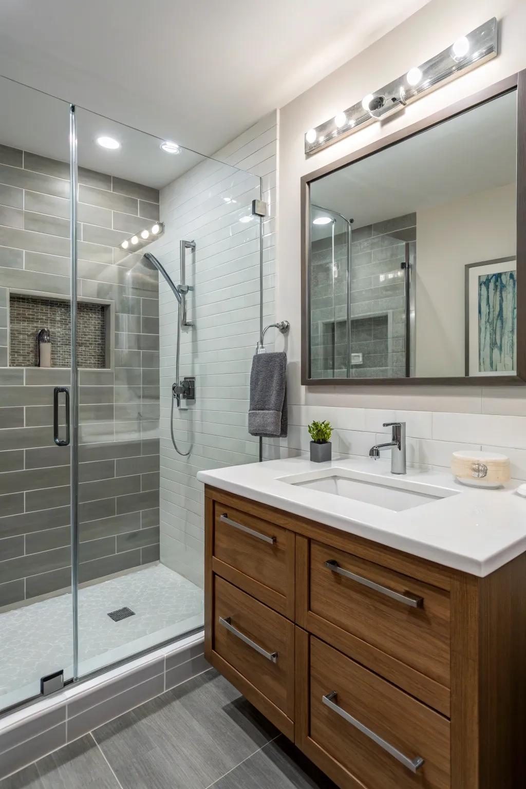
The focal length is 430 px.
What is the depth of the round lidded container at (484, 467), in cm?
129.1
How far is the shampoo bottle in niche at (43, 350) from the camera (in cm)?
215.0
